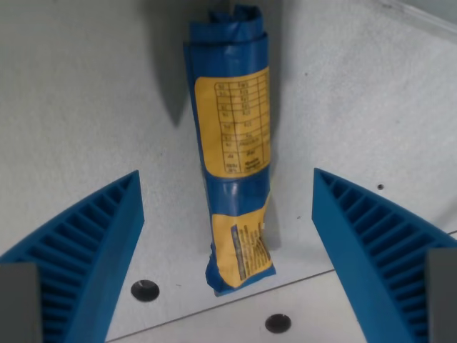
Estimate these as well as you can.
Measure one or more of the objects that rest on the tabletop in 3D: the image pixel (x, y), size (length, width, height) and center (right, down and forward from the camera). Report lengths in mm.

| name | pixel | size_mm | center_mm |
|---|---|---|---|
| blue plastic snack wrapper | [226, 56] | [146, 38, 34] | [2, -5, 222] |

